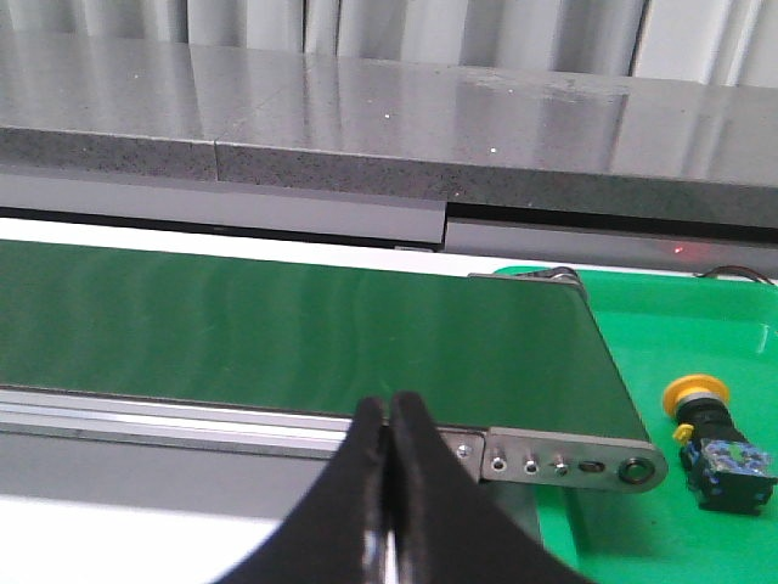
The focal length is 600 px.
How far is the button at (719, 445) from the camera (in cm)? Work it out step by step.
Physical size: about 3.7 cm
Edge pixels: (682, 468), (740, 433)
Size in pixels = sqrt((740 - 682)^2 + (468 - 433)^2) = 68 px
Depth = focal length * physical size / size in pixels = 600 * 3.7 / 68 = 32.6 cm
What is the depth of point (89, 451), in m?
0.295
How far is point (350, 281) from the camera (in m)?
0.386
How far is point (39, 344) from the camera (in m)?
0.307
